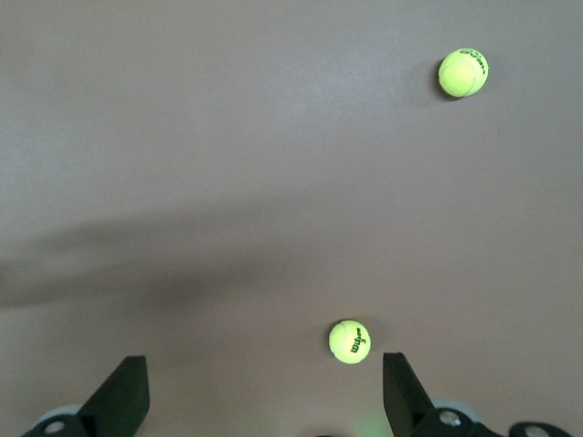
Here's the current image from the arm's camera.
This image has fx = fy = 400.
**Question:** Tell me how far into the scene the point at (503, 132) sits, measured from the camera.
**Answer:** Close to 62.4 cm.

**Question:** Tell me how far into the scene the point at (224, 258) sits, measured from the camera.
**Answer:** Close to 66.8 cm.

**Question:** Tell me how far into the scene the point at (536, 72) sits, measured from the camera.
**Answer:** Close to 60.3 cm.

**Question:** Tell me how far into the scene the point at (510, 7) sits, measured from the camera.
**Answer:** Close to 58.4 cm.

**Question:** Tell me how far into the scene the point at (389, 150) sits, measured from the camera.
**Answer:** Close to 63.1 cm.

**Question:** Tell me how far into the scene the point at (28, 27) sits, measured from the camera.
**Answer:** Close to 58.9 cm.

